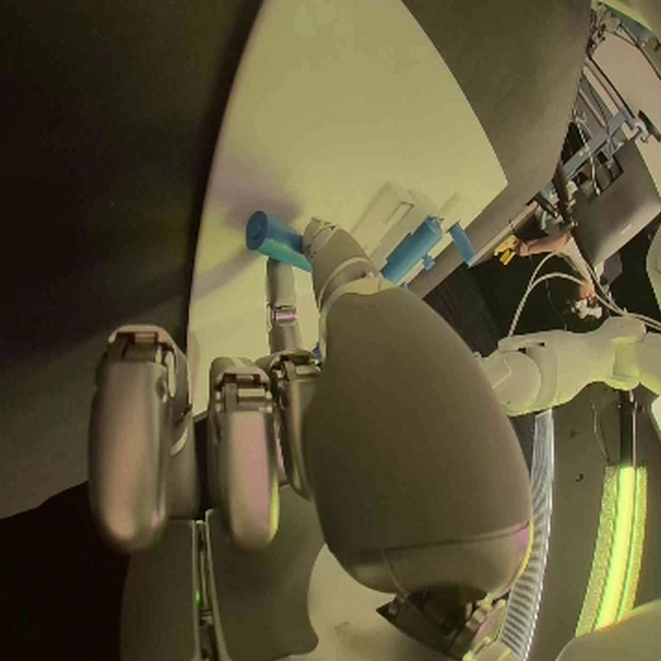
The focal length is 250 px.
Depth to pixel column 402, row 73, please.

79mm

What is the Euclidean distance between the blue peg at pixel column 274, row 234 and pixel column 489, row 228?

564mm

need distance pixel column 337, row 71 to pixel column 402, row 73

32mm

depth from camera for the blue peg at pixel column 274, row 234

106mm

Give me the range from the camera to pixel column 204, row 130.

65mm

